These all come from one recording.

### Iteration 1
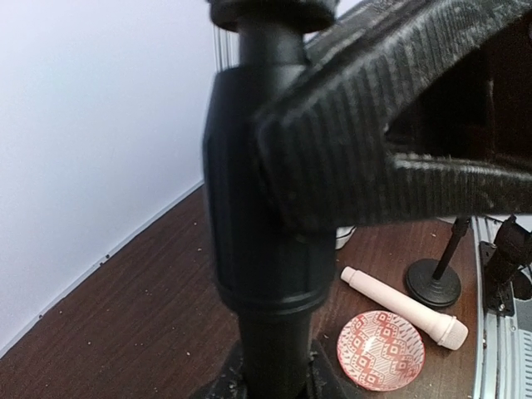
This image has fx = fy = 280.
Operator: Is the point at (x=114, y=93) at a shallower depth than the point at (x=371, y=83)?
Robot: no
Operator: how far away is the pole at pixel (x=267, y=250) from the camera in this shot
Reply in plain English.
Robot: I'd say 4.8 centimetres.

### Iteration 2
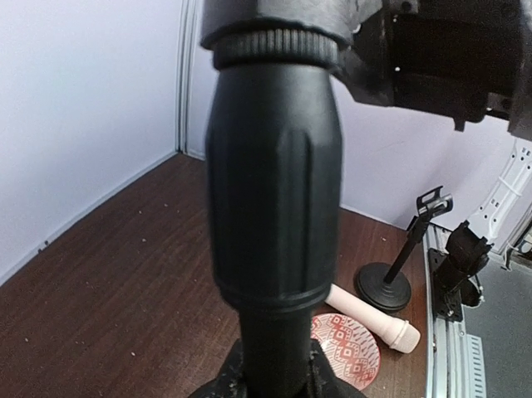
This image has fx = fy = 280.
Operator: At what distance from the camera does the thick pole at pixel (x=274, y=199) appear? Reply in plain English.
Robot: 4.3 centimetres or so.

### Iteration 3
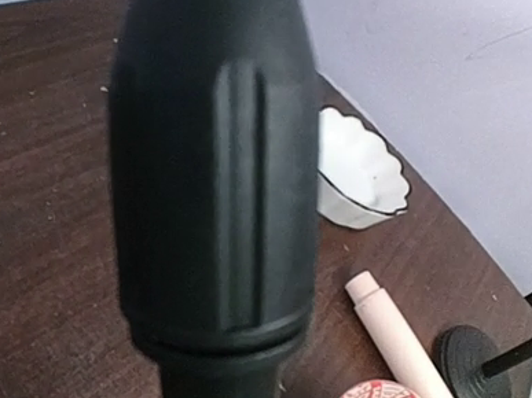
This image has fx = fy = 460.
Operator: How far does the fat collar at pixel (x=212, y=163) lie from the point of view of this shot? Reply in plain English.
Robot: Somewhere near 4.1 centimetres.
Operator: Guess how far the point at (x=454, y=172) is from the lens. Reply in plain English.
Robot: Maybe 63.5 centimetres.
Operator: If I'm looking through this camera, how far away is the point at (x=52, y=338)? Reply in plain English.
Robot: Its depth is about 24.8 centimetres.
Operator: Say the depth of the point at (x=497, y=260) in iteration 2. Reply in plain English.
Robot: It's 58.9 centimetres away.
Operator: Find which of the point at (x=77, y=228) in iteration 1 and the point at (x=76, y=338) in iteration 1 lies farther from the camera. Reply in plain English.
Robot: The point at (x=77, y=228) in iteration 1 is further away.
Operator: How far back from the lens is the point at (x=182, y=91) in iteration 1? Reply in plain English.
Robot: I'd say 63.2 centimetres.
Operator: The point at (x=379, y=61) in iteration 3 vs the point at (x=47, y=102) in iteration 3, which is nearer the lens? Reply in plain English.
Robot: That's the point at (x=47, y=102) in iteration 3.
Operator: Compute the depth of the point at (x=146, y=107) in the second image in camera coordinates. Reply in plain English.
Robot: The camera is 61.9 centimetres from the point at (x=146, y=107) in the second image.
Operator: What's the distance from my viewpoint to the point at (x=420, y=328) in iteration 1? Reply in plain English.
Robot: I'd estimate 35.9 centimetres.
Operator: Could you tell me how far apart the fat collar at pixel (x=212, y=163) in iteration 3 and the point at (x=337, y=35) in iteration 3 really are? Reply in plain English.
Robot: I get 67.7 centimetres.
